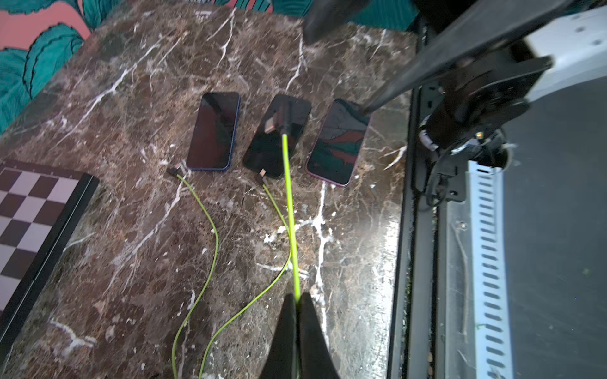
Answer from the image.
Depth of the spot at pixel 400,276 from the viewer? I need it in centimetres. 27.5
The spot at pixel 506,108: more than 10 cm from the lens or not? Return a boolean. True
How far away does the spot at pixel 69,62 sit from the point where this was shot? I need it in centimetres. 45.4
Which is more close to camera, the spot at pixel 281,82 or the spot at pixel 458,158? spot at pixel 458,158
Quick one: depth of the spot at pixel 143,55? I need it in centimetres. 45.3
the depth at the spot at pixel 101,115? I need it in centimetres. 39.5
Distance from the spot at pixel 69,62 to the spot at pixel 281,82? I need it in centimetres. 46.3
